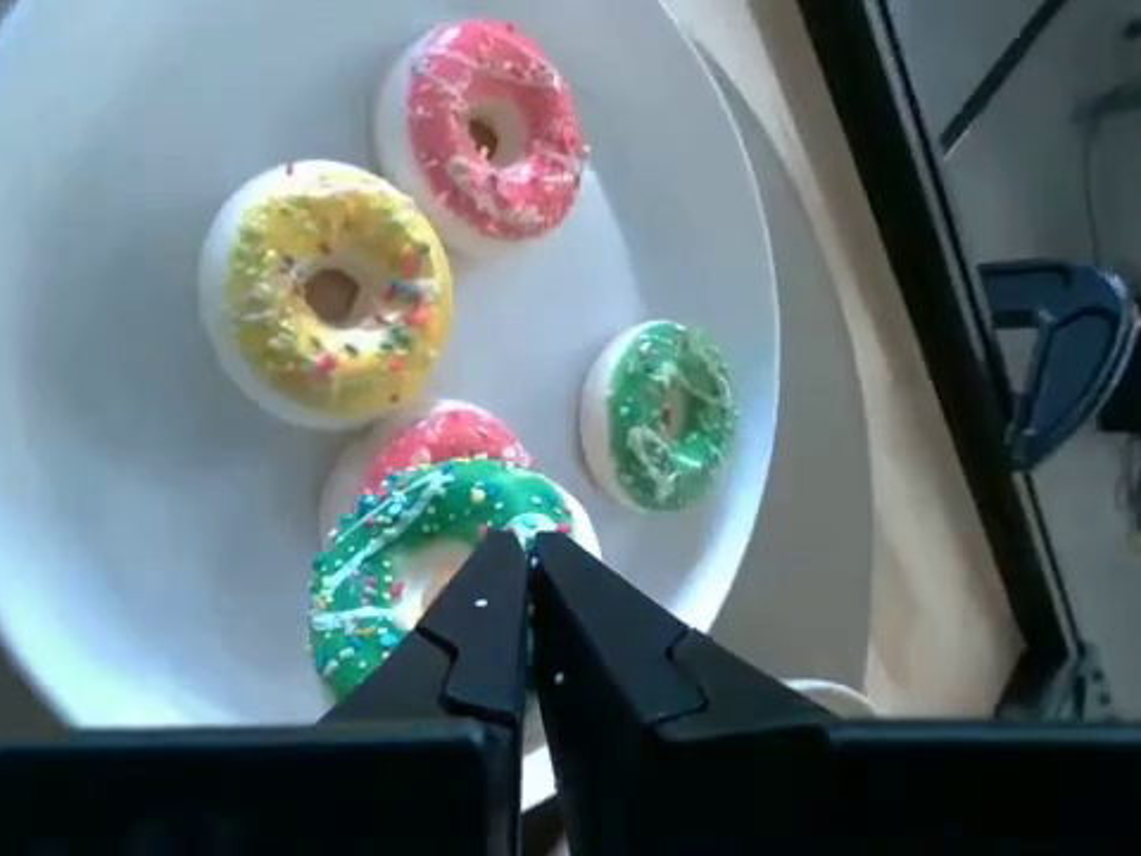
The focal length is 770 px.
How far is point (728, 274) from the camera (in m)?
0.208
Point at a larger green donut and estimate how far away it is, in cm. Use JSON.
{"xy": [400, 559], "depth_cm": 12.7}
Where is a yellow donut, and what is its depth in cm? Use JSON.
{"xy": [331, 291], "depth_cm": 14.3}
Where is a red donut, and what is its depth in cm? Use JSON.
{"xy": [486, 124], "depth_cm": 15.9}
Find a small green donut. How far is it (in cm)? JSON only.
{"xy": [664, 410], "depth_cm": 19.2}
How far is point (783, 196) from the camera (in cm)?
25.4
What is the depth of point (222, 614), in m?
0.147
